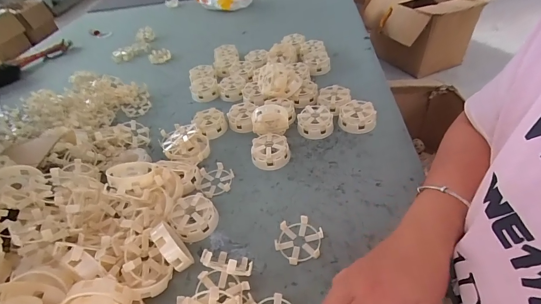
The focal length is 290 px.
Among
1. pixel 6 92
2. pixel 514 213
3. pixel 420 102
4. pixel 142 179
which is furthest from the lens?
pixel 420 102

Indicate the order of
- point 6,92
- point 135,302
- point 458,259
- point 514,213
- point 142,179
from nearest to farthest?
point 514,213 → point 458,259 → point 135,302 → point 142,179 → point 6,92

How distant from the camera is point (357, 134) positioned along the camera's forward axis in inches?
20.83

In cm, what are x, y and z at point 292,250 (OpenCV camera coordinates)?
(2.9, 13.1, 38.6)

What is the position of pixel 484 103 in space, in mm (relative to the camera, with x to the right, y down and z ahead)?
(265, -60, 360)

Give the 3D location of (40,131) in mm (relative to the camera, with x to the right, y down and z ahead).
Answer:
(-496, -43, 627)

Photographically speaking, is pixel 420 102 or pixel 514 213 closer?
pixel 514 213

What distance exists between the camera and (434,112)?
3.709 feet

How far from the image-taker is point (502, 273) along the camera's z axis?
246mm

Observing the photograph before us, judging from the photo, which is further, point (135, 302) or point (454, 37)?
point (454, 37)

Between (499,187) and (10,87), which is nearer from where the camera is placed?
(499,187)

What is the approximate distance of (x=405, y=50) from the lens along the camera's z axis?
1.562 m

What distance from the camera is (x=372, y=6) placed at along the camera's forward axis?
5.749ft

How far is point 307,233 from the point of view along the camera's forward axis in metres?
0.400

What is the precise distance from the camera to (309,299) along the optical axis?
34.1 centimetres

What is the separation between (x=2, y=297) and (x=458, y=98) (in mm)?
1275

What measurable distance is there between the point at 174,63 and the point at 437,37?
1428mm

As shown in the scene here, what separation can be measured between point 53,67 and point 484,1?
6.812ft

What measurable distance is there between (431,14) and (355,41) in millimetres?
437

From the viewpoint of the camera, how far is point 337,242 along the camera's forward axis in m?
0.387

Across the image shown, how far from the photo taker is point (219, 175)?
49.9cm

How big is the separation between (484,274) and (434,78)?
2.089 m

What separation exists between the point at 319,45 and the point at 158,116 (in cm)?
42.7
